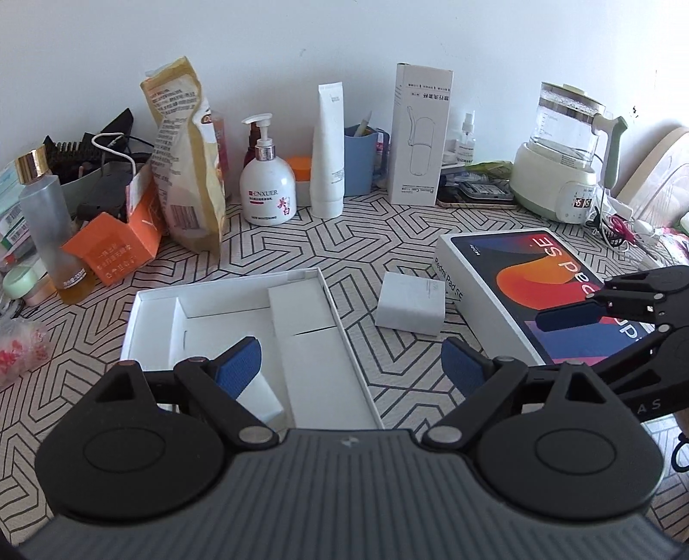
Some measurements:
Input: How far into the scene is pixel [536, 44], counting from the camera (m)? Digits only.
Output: 0.473
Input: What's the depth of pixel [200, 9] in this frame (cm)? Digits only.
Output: 32.2
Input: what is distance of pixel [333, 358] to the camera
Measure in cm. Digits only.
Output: 21.7
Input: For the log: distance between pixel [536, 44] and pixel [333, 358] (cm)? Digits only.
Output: 72.3
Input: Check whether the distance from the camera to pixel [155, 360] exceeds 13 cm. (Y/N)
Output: Y
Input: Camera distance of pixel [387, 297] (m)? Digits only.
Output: 0.278
